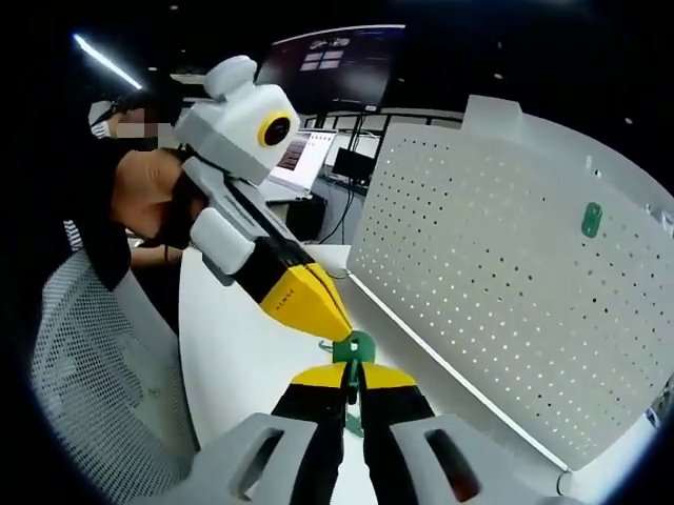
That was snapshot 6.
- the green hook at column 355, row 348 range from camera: 12cm
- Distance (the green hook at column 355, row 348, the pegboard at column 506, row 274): 25cm
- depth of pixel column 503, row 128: 191cm
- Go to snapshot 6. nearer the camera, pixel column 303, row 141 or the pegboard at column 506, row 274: the pegboard at column 506, row 274
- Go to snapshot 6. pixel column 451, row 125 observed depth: 301cm
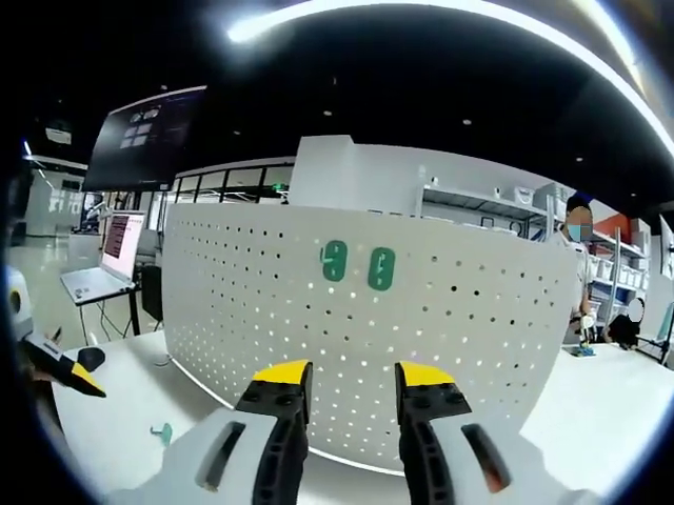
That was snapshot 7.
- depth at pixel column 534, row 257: 18cm
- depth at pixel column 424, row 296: 22cm
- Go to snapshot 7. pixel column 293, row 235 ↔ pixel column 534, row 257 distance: 28cm
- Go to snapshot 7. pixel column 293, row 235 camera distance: 26cm
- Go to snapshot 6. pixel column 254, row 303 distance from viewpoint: 36cm
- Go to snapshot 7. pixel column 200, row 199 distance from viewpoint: 425cm
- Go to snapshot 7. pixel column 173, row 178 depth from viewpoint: 43cm
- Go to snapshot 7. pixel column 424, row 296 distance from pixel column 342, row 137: 309cm
